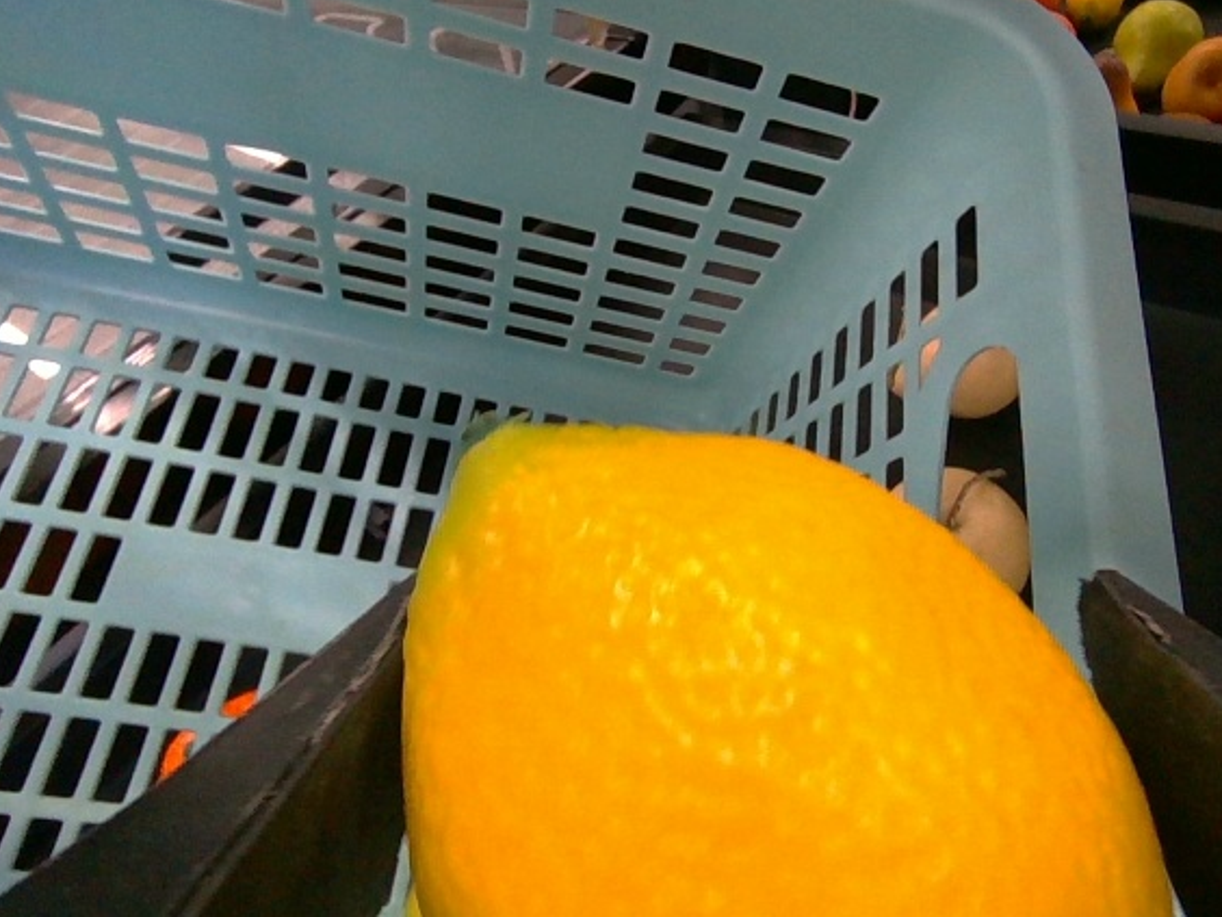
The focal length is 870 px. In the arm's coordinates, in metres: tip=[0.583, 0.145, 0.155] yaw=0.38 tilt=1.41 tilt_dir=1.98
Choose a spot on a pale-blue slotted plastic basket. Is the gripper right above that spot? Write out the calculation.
Pale-blue slotted plastic basket: pixel (1036, 113)
Going straight down, the gripper lands at: (754, 600)
Error right in the image ~ 0.070 m
Error up in the image ~ 0.128 m
Image right, in the arm's axes = (cos(yaw), sin(yaw)) = (cos(0.38), sin(0.38)) = (0.929, 0.371)
Image up, in the arm's axes = (-sin(yaw), cos(yaw)) = (-0.371, 0.929)
Move = error right * image right + error up * image up = 0.070 * (0.929, 0.371) + 0.128 * (-0.371, 0.929) = (0.018, 0.145) m
New position = tip + move = (0.583, 0.145) + (0.018, 0.145) = (0.601, 0.290) m
Length of the move = sqrt(0.018**2 + 0.145**2) = 0.146 m
Lined up (within 0.02 m)? 0.146 >= 0.02, so no
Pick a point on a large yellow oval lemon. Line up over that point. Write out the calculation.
Large yellow oval lemon: pixel (750, 657)
Going straight down, the gripper lands at: (754, 600)
Error right in the image ~ 0.000 m
Error up in the image ~ -0.024 m
Image right, in the arm's axes = (cos(yaw), sin(yaw)) = (cos(0.38), sin(0.38)) = (0.929, 0.371)
Image up, in the arm's axes = (-sin(yaw), cos(yaw)) = (-0.371, 0.929)
Move = error right * image right + error up * image up = 0.000 * (0.929, 0.371) + (-0.024) * (-0.371, 0.929) = (0.009, -0.022) m
New position = tip + move = (0.583, 0.145) + (0.009, -0.022) = (0.592, 0.123) m
Length of the move = sqrt(0.009**2 + (-0.022)**2) = 0.024 m
Lined up already (within 0.02 m)? 0.024 >= 0.02, so no
